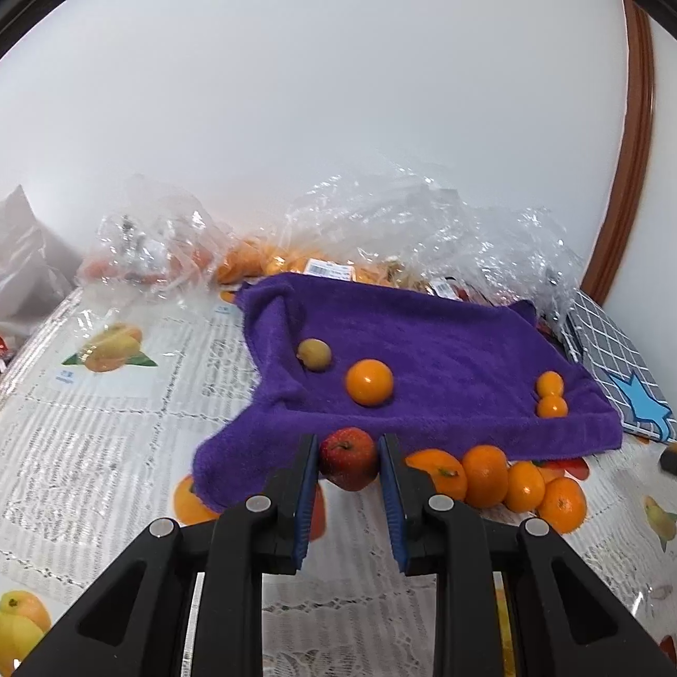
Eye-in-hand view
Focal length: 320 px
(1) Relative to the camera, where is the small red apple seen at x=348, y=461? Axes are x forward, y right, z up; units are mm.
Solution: (110, 0, -36)
